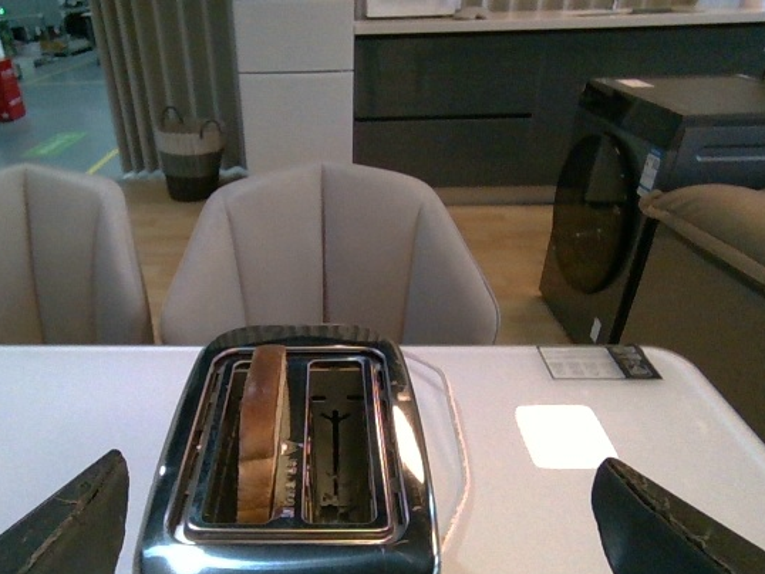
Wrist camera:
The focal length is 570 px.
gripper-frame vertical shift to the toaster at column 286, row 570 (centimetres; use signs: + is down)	15
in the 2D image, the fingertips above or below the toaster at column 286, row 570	above
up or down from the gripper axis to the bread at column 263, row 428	down
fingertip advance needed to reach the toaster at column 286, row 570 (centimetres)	10
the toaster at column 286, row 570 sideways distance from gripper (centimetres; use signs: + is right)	-2
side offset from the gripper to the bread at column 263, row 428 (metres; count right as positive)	-0.03
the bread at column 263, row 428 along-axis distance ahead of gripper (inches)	6
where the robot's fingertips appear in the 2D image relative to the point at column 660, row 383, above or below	below
